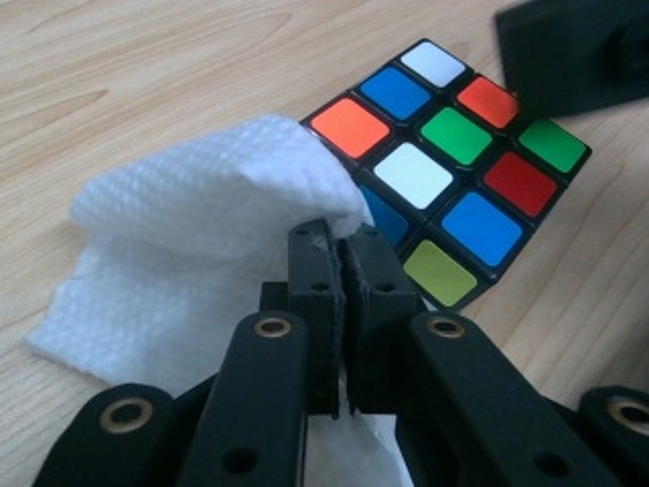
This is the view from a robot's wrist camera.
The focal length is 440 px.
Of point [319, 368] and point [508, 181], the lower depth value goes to point [319, 368].
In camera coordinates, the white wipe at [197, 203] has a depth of 93 mm.
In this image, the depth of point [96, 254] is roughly 116 mm.
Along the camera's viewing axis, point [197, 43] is 190 mm out.
